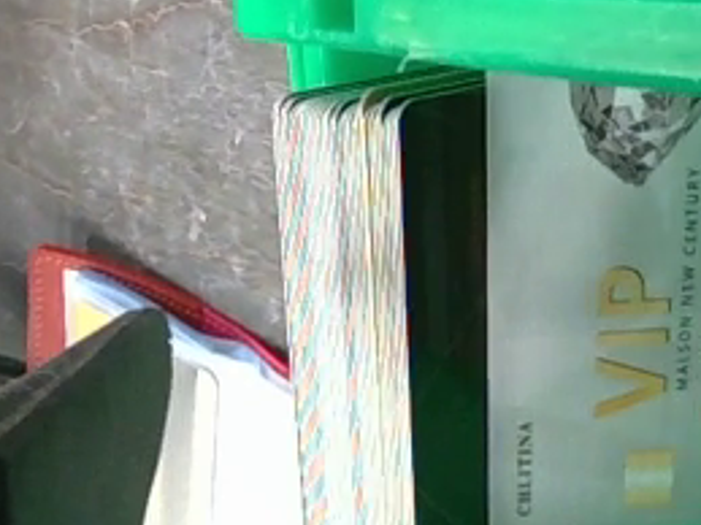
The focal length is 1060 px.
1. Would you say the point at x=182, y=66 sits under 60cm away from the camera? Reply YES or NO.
YES
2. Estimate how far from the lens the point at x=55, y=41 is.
30.1cm
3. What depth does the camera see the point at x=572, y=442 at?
16.7cm
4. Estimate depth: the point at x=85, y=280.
29.8cm
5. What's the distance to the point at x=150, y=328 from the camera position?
14.8cm
